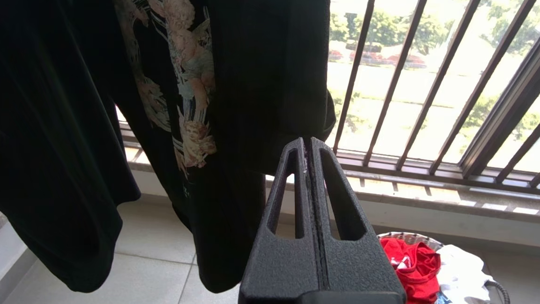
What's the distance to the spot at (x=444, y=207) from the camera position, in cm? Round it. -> 110 cm.
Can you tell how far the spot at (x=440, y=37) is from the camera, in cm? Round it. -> 82 cm.
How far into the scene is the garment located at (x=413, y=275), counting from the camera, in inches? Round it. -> 29 in.
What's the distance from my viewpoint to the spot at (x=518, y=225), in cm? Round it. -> 112 cm.
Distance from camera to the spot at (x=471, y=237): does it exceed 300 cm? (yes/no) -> No.
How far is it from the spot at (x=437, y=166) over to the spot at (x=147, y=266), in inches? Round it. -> 45 in.
